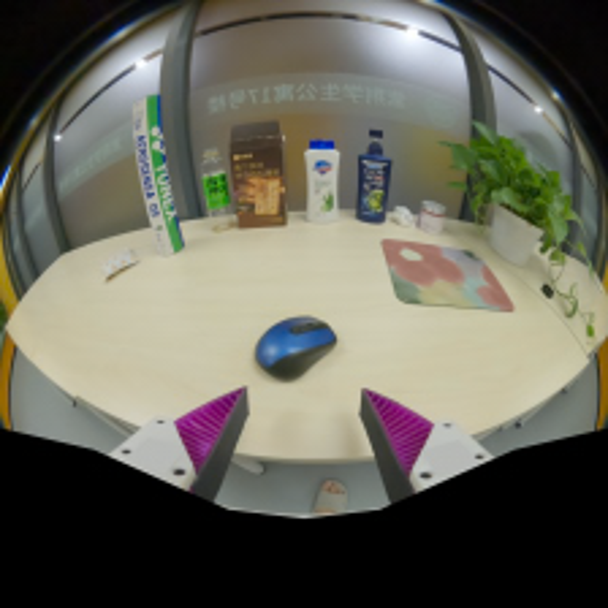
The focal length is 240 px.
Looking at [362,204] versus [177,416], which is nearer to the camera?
[177,416]

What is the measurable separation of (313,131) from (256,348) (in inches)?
24.84

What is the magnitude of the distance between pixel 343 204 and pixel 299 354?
613 mm

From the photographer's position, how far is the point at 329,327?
271 mm

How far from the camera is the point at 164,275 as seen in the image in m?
0.408

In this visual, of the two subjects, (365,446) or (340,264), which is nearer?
(365,446)

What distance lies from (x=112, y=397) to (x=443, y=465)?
33.7 centimetres

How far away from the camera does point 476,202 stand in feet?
1.189

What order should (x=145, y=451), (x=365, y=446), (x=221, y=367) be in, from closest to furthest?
(x=145, y=451)
(x=365, y=446)
(x=221, y=367)

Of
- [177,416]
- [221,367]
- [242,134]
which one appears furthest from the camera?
[242,134]

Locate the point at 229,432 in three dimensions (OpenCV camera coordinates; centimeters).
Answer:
(-4.0, 6.8, 10.8)

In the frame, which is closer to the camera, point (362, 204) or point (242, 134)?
point (242, 134)

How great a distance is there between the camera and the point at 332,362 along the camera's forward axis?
0.845 ft

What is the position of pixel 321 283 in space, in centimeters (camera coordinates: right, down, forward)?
(2.7, -3.0, 36.7)

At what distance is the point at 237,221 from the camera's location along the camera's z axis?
53.1 cm

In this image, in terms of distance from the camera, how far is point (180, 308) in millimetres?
332

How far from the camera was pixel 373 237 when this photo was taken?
0.490 metres

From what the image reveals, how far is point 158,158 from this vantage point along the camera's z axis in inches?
13.32

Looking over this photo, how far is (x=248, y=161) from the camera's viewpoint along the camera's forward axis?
43.4cm

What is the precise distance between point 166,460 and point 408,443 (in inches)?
4.09

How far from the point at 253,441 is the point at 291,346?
0.335 ft

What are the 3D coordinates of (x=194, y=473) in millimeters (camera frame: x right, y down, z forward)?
(-41, 63, 63)

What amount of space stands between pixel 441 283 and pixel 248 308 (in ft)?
1.042
